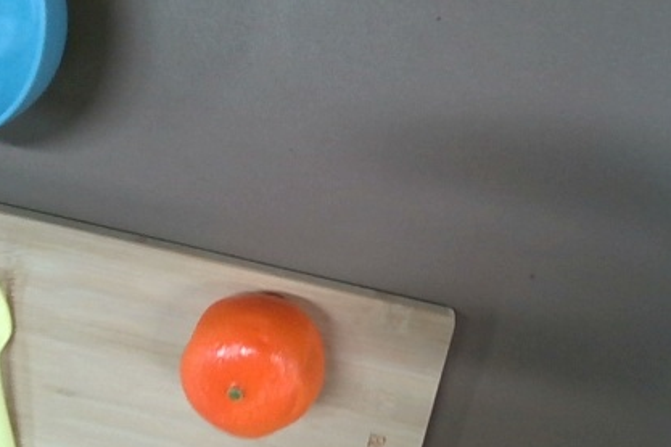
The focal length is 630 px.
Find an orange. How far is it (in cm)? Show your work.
Location: (251, 367)
Edge pixels: (181, 364), (324, 364)
Span in pixels = 324 - 181 = 143 px
Actual span ≈ 7.3 cm
Depth = focal length · actual span / span in pixels = 630 · 7.3 / 143 = 32.2 cm
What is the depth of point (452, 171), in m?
0.34
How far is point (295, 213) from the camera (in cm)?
35.4
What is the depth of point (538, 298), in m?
0.35
